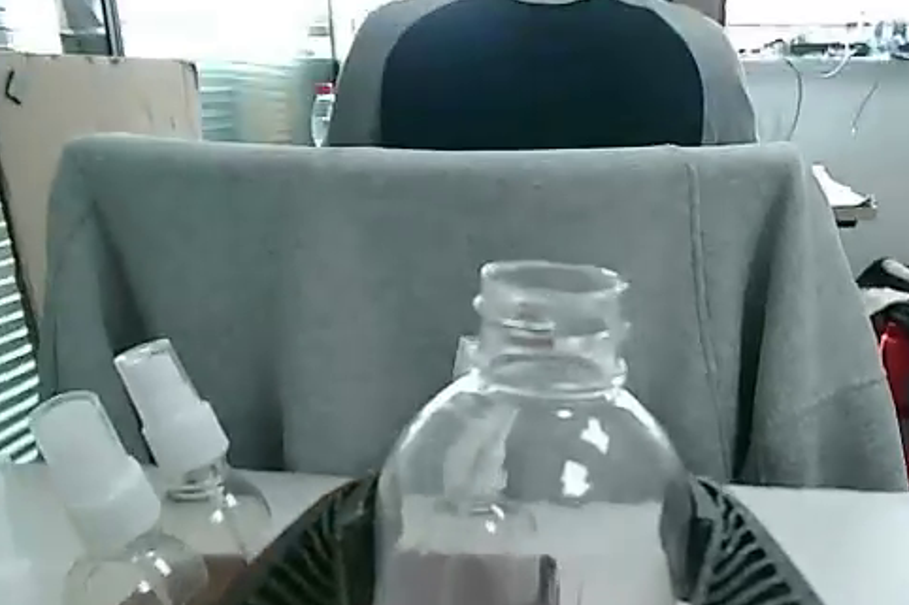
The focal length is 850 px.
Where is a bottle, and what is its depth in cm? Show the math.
Pixel: (534, 496)
Endpoints: (378, 540), (665, 551)
Size in the image = sqrt((665 - 378)^2 + (551 - 540)^2) = 287 px
Actual size ≈ 4.2 cm
Depth = focal length * actual size / size in the image = 850 * 4.2 / 287 = 12.4 cm
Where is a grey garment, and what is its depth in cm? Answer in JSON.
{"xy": [308, 277], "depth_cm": 52.2}
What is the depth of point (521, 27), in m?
0.854
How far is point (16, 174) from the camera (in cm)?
79.8
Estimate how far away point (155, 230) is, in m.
0.529
